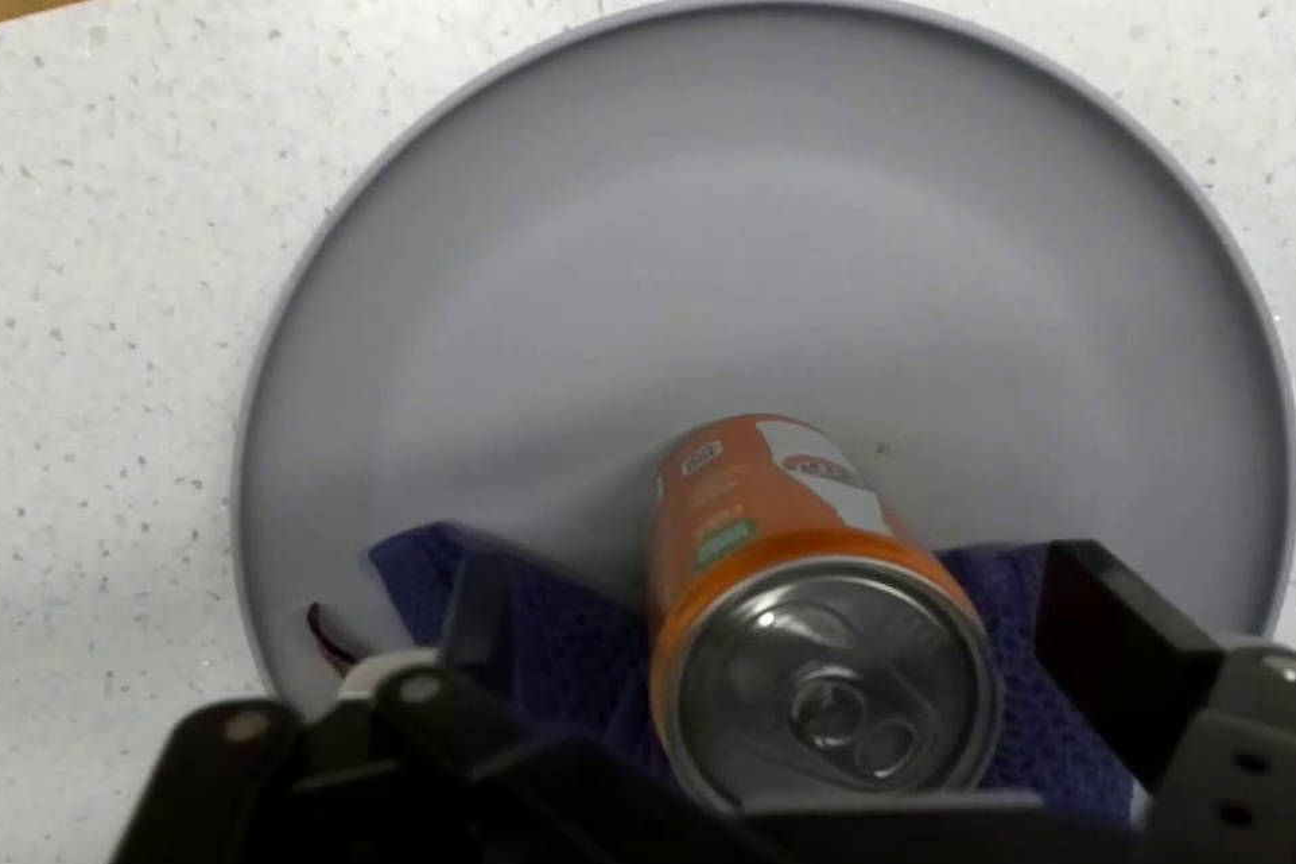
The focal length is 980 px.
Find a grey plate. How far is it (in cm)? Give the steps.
Location: (802, 210)
Opposite edges: (257, 376), (1258, 294)
Span in pixels = √((1258 - 257)² + (376 - 294)²) = 1004 px
Physical span ≈ 23.8 cm
Distance = focal length · physical span / span in pixels = 980 · 23.8 / 1004 = 23.2 cm
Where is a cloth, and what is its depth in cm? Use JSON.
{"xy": [579, 638], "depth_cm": 25.3}
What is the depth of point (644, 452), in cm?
25.6
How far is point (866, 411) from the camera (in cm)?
25.0
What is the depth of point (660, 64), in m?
0.224
